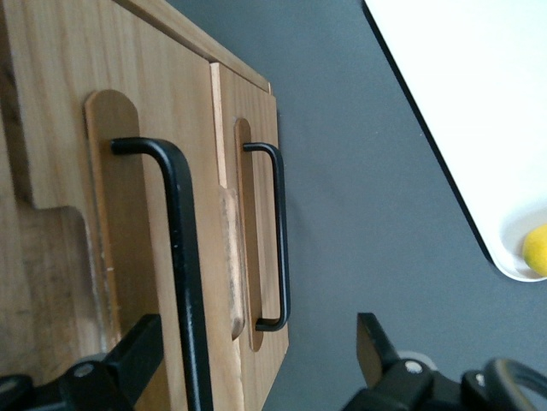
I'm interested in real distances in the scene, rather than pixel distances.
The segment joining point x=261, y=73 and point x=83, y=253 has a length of 33 cm.
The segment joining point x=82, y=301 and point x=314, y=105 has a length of 33 cm.
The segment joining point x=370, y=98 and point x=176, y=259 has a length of 31 cm.
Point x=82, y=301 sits 13 cm from the camera.
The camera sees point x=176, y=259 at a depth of 14 cm.
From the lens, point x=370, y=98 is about 37 cm away.
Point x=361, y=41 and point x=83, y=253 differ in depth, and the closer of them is point x=83, y=253.
